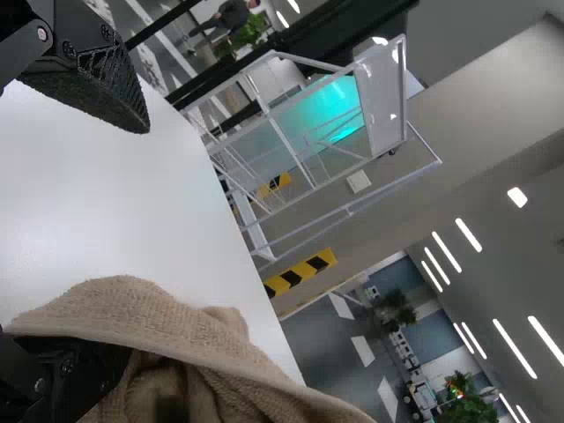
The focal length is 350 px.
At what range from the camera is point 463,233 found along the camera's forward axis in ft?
20.46

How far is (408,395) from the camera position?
8.73 m

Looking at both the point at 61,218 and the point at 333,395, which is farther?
the point at 333,395

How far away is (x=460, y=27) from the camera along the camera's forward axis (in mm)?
3230

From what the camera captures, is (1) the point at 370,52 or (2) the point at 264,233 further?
(2) the point at 264,233

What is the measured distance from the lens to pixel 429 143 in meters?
2.12

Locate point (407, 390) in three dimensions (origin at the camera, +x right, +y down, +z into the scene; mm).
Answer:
(3395, 4924, 9231)

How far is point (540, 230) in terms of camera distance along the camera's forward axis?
3644mm

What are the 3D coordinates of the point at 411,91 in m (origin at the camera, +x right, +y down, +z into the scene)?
(0.886, -0.794, 2.337)

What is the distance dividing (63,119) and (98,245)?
0.13m

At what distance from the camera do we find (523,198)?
139.07 inches

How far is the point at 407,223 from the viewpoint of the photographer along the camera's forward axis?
7.066 ft

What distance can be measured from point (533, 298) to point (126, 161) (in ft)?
19.60

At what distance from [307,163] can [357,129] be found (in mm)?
405

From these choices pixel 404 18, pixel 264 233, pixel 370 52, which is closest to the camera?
pixel 370 52

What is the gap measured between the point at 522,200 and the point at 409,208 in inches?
91.19

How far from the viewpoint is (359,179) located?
7.218 feet

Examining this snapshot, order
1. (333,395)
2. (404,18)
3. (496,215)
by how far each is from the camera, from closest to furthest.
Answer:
(404,18) → (333,395) → (496,215)

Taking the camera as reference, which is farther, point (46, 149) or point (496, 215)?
point (496, 215)

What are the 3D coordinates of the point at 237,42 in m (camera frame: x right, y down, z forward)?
(-1.159, -4.374, 9.099)

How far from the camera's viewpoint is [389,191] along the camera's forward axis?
2.06 metres

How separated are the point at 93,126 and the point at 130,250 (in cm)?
14.0

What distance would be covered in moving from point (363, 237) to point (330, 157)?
23.66 inches
